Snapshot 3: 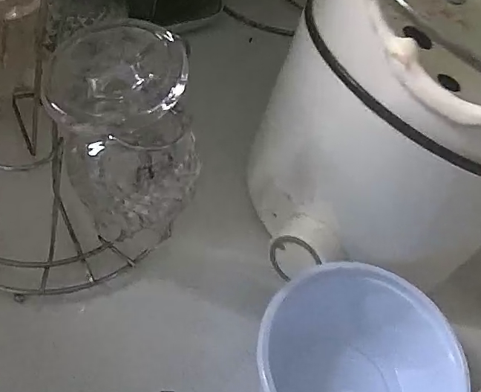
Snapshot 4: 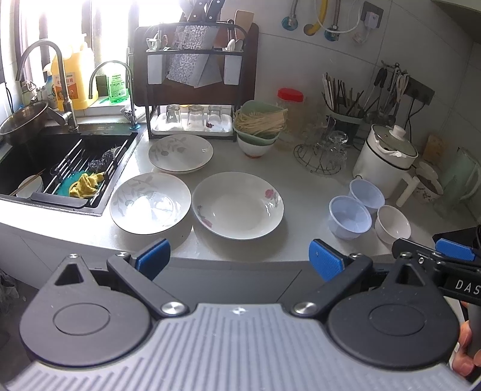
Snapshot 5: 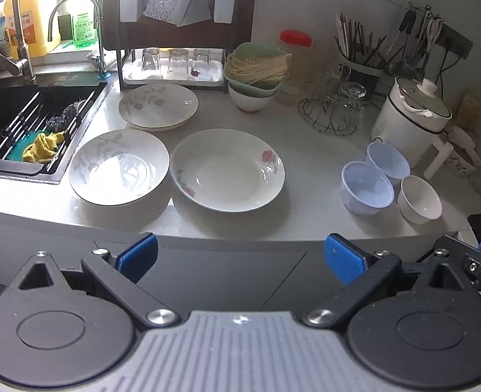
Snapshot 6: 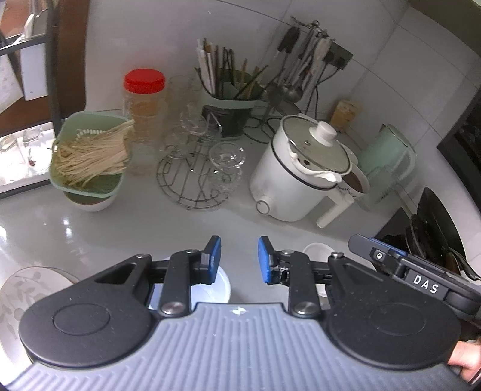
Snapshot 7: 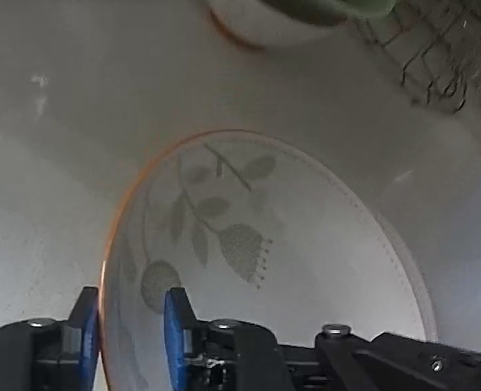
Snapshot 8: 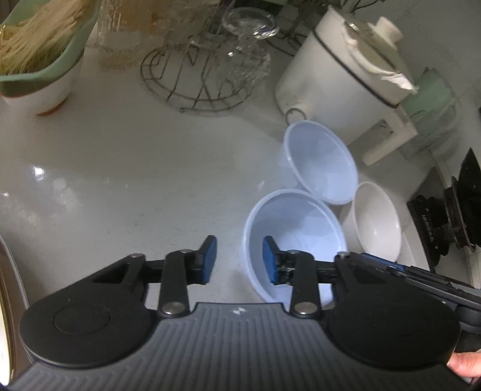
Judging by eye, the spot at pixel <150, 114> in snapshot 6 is 41.3 cm from the camera.
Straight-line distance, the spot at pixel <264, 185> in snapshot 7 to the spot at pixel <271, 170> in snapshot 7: 0.7 cm.
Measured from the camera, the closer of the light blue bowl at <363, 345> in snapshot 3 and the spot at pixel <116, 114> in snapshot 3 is the spot at pixel <116, 114> in snapshot 3.
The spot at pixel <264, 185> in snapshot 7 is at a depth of 21.9 cm.
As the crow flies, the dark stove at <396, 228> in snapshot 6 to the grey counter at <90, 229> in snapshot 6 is 93.0 cm.
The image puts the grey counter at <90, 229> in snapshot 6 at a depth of 33.7 cm.
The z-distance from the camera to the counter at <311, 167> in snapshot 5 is 56.0 cm.
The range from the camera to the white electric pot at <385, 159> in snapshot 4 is 54.9 cm.
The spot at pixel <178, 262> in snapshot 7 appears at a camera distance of 19.5 cm.
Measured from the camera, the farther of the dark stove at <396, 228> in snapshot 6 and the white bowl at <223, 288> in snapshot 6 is the dark stove.
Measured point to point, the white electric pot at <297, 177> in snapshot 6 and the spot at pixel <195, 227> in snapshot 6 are 21.4 cm apart.
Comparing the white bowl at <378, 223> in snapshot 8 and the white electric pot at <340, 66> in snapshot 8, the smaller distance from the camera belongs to the white electric pot.
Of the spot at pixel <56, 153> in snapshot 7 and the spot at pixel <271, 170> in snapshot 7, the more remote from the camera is the spot at pixel <56, 153> in snapshot 7.
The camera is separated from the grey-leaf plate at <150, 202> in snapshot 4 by 49.9 cm.
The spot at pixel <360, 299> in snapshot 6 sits 6.0 cm from the camera.
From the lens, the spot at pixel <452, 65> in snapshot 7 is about 54.2 cm away.
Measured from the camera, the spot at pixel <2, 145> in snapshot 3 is 34.1 cm away.
